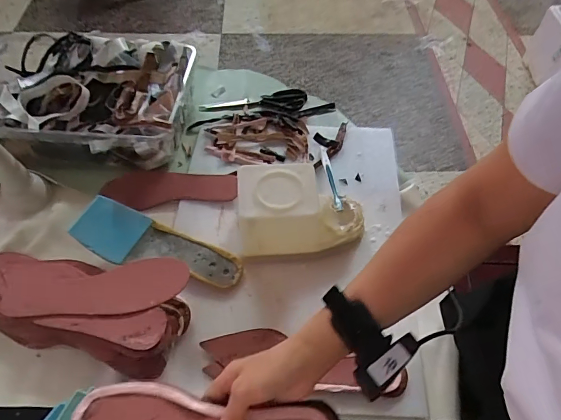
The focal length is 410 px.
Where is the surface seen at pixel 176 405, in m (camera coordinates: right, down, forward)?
(-0.100, 0.189, 0.399)

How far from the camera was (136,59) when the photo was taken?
2.428ft

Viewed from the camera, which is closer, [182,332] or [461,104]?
[182,332]

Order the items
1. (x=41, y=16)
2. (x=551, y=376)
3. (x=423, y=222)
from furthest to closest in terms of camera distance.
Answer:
(x=41, y=16) → (x=423, y=222) → (x=551, y=376)

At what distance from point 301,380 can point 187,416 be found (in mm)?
116

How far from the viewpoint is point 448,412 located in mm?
494

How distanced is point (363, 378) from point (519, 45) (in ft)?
7.84

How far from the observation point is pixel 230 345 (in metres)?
0.55

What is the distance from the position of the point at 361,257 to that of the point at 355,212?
7.1cm

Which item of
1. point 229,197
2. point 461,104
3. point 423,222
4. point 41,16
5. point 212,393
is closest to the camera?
point 423,222

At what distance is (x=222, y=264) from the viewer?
2.011 feet

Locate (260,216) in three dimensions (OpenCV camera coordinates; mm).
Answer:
(-26, 8, 548)

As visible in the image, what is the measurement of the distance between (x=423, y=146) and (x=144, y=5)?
1637mm

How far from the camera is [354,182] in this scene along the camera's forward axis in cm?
71.7

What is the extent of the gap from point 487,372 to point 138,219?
1.745ft

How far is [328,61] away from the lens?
2.06 meters

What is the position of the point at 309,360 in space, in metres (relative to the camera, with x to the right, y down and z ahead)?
(0.027, 0.140, 0.378)

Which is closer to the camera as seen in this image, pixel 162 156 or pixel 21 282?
pixel 21 282

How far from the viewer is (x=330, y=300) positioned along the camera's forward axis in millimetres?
394

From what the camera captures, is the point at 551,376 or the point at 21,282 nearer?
the point at 551,376

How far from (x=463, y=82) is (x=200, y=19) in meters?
1.39

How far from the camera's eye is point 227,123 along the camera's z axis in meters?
0.79

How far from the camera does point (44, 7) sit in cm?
208.2
